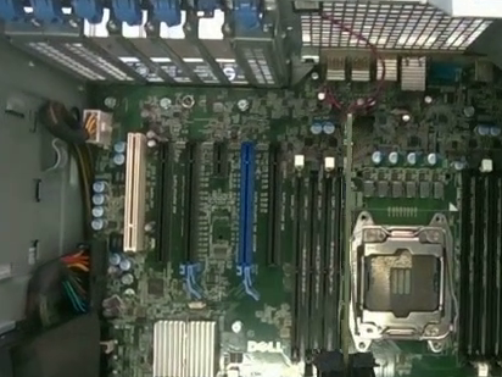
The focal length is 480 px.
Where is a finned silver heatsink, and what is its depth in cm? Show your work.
Position in the image: (184, 344)
Edge pixels: (154, 351), (215, 351)
Apparent size = 215 − 154 = 61 px
Actual size ≈ 4.4 cm
Depth = focal length × actual size / apparent size = 480 × 4.4 / 61 = 34.6 cm
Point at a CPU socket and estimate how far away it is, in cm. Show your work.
Position in the image: (401, 262)
Edge pixels: (402, 226), (402, 339)
Apparent size = 339 − 226 = 113 px
Actual size ≈ 8.4 cm
Depth = focal length × actual size / apparent size = 480 × 8.4 / 113 = 35.7 cm
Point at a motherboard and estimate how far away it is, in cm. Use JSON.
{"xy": [328, 212], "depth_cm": 35.8}
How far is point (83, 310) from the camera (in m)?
0.330
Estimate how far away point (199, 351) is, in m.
0.349
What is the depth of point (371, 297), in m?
0.355
